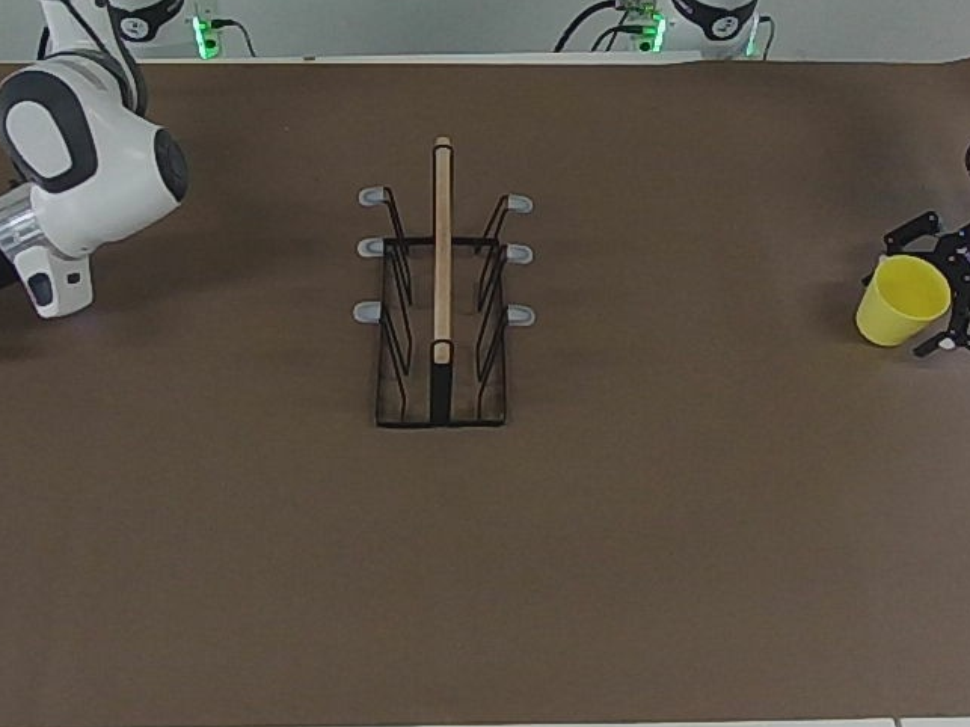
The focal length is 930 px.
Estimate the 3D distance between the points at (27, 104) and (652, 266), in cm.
67.3
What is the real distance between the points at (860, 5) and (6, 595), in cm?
195.4
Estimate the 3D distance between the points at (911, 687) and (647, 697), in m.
0.23
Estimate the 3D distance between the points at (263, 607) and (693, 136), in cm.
75.1
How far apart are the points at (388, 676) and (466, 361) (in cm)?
31.6
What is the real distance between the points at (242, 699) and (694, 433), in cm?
49.6
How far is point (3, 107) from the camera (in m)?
0.81
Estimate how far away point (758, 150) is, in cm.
116.4
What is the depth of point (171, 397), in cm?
95.5
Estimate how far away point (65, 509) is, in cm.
88.4
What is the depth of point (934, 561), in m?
0.87
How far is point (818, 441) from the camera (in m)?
0.94
